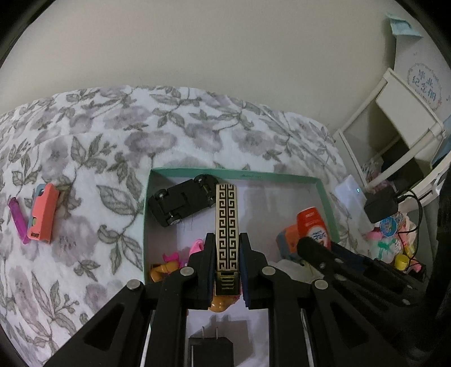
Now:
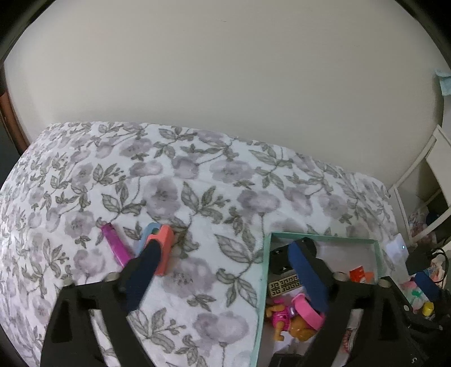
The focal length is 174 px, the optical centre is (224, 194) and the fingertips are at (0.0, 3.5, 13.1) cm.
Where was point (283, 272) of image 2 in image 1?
[172, 222]
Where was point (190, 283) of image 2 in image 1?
[73, 246]
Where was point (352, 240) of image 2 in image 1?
[282, 176]
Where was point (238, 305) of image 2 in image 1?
[124, 270]
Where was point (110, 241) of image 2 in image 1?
[14, 216]
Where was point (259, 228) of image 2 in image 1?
[148, 171]
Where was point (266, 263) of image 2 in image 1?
[144, 212]
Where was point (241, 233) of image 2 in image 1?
[125, 179]
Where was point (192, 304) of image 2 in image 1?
[79, 273]
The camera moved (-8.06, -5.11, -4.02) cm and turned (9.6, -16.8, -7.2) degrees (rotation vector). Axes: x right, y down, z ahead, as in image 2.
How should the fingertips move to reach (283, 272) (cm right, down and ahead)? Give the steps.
Match in image 1: (172, 222)
Lens distortion: too large to triangulate
Depth ≈ 19.1 cm
Right of the camera ≈ 7.3 cm
Down from the camera ≈ 9.7 cm
From the fingertips = (right, down, depth) - fingertips = (7.3, 9.7, 19.1) - (0.0, 3.5, 13.1) = (7.3, 6.2, 6.0) cm
Between the fingers? no
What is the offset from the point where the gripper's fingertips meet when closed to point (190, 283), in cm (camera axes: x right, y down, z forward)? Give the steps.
Match in image 1: (73, 246)
Lens distortion: too large to triangulate
Depth ≈ 19.6 cm
Right of the camera ≈ -4.3 cm
Down from the camera ≈ 11.2 cm
From the fingertips = (right, down, depth) - fingertips = (-4.3, 11.2, 19.6) - (0.0, 3.5, 13.1) = (-4.3, 7.7, 6.5) cm
Between the fingers? no
